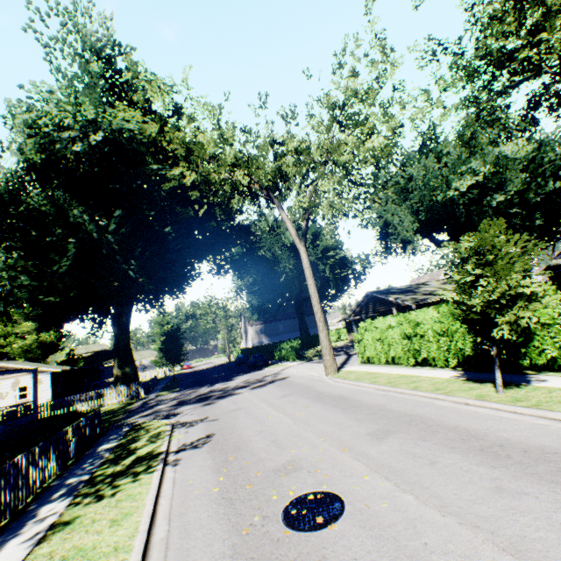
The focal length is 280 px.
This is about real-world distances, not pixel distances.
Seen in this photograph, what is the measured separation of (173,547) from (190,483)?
235 cm

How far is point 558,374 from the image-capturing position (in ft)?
29.8

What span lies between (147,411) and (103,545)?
15021 mm

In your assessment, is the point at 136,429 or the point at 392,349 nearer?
the point at 136,429

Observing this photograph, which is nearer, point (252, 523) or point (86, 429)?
point (252, 523)

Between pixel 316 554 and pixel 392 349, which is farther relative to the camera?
pixel 392 349

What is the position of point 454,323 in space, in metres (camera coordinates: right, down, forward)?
(8.00, 1.99, 12.89)

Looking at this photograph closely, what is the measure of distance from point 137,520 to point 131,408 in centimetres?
1940

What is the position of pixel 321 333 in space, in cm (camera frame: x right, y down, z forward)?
(269, 350, 1852)

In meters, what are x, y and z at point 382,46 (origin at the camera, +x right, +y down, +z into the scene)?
(6.28, -14.42, 17.25)

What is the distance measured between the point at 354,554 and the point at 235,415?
995 cm

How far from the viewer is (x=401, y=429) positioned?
7.55 metres

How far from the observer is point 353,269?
2304 inches

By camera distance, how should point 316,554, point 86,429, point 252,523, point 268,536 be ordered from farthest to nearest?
1. point 86,429
2. point 252,523
3. point 268,536
4. point 316,554

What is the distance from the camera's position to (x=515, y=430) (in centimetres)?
629

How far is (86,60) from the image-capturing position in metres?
21.4

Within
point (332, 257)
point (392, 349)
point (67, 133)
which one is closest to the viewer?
point (392, 349)

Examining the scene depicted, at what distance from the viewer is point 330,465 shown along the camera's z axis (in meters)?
6.44

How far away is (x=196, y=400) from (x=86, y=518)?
13631 mm

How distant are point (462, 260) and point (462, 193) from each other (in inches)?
940

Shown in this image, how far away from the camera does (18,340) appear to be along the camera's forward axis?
119 ft

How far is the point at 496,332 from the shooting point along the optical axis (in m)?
8.09

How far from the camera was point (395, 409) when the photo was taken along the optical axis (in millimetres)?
9258
